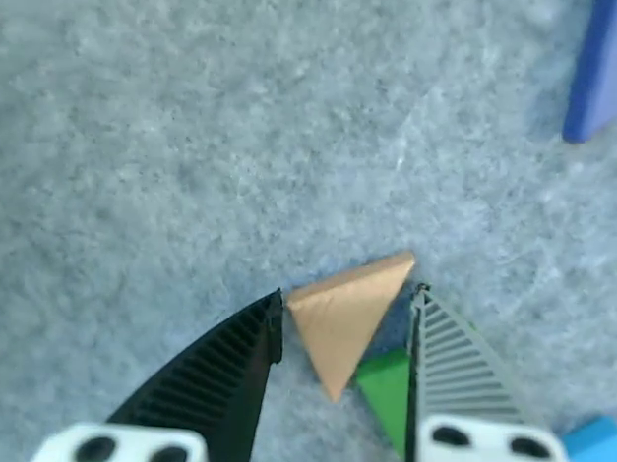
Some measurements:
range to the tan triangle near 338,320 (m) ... 0.11
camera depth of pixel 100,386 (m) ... 0.14
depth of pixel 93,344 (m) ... 0.13
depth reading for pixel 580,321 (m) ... 0.12
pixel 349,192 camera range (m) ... 0.11
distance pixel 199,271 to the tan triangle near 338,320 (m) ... 0.04
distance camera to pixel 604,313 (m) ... 0.12
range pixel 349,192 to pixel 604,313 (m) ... 0.08
